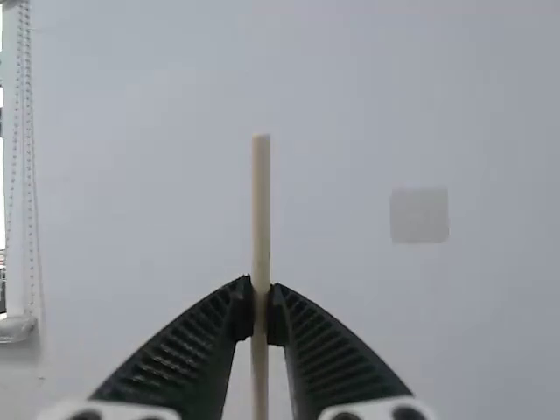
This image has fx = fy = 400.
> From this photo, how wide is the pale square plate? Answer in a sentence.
The width across the pale square plate works out to 5.2 cm.
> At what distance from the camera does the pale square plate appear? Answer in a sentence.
The picture puts the pale square plate at a depth of 37.8 cm.
